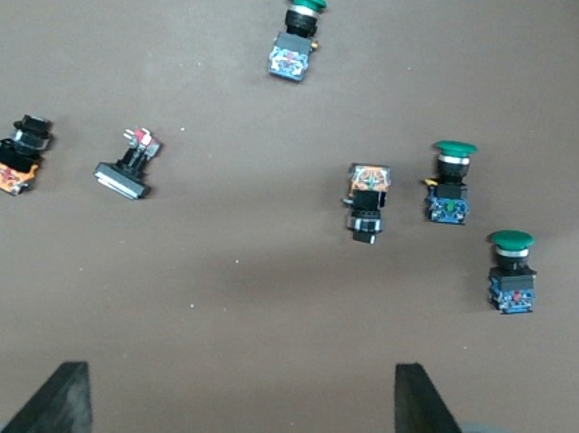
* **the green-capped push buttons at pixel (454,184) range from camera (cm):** 51
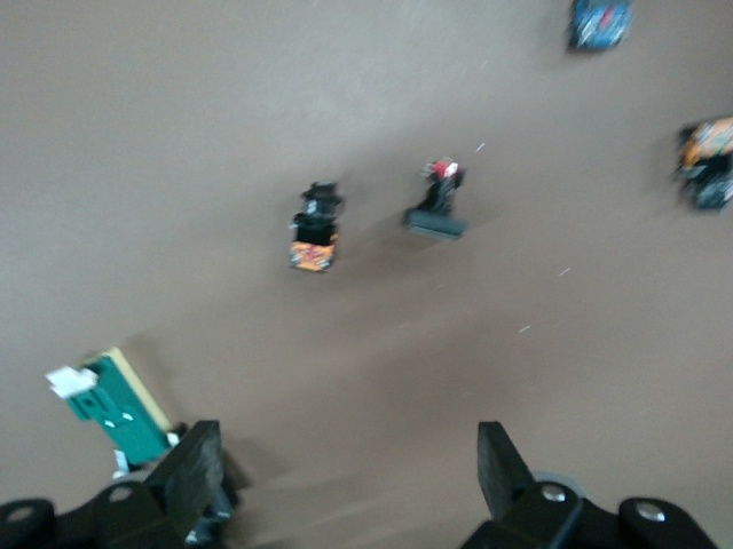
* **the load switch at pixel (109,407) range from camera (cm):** 42
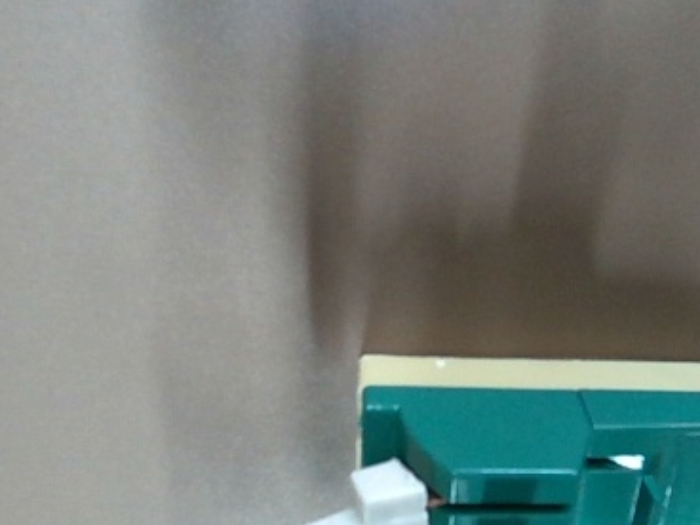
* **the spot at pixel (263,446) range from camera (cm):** 20
